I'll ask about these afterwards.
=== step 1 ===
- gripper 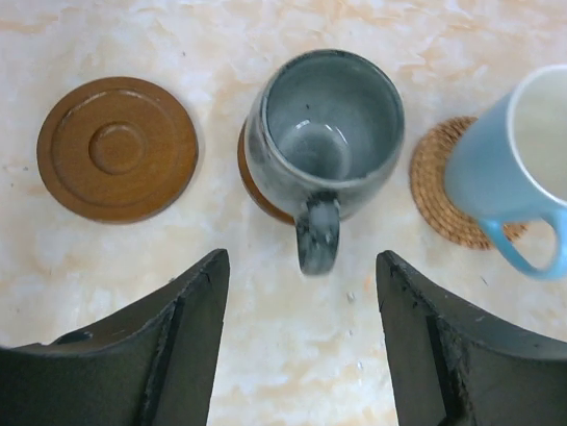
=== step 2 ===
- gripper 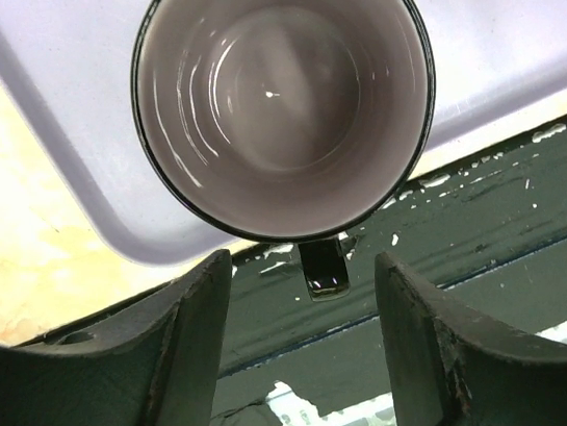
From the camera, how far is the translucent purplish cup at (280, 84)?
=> Approximately 191mm.
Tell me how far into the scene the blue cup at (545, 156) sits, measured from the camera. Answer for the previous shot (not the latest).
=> Estimated at 260mm.
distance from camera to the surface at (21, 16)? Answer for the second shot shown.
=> Looks like 188mm.
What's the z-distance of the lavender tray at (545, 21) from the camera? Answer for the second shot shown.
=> Depth: 190mm.
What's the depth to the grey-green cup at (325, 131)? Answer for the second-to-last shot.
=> 295mm from the camera.
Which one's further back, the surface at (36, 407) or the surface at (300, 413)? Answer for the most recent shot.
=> The surface at (300, 413) is more distant.
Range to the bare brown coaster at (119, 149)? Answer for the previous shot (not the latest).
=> Around 298mm.
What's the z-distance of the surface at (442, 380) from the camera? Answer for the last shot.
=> Approximately 75mm.
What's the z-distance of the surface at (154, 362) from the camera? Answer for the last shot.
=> Roughly 77mm from the viewpoint.
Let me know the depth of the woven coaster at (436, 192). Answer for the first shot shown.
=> I'd estimate 308mm.
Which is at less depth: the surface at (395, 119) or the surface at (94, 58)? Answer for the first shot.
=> Pretty sure it's the surface at (395, 119).
